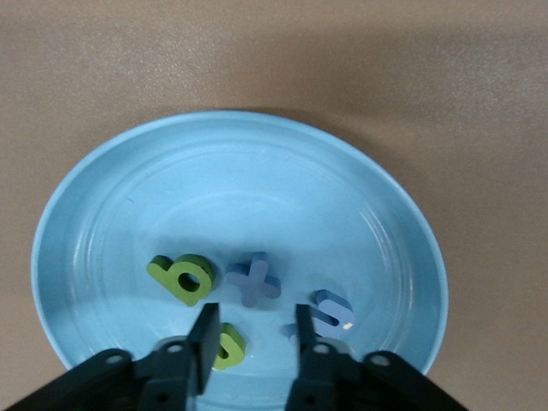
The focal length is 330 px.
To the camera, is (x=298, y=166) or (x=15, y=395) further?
(x=15, y=395)

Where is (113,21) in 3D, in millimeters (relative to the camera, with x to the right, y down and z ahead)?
(-68, -78, 137)

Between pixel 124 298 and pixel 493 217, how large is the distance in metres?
0.197

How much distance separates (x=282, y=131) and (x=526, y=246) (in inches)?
5.48

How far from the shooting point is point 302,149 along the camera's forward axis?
14.0 cm

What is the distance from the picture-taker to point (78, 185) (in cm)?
14.4

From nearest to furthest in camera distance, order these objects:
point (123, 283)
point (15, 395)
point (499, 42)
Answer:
point (499, 42) → point (123, 283) → point (15, 395)

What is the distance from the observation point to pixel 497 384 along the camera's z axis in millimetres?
202

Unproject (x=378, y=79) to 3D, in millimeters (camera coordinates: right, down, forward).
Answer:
(43, -55, 141)

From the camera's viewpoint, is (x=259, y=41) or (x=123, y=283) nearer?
(x=259, y=41)

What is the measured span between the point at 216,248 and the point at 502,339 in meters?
0.171

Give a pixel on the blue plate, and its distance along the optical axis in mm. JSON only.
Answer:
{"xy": [257, 171], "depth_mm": 151}

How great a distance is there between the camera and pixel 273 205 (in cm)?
16.0

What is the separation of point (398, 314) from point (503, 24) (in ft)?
0.451

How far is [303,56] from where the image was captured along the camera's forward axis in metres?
0.139

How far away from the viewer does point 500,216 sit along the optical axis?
16.2 cm

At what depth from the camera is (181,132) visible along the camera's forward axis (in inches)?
5.40

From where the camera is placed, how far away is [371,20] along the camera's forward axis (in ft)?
0.437
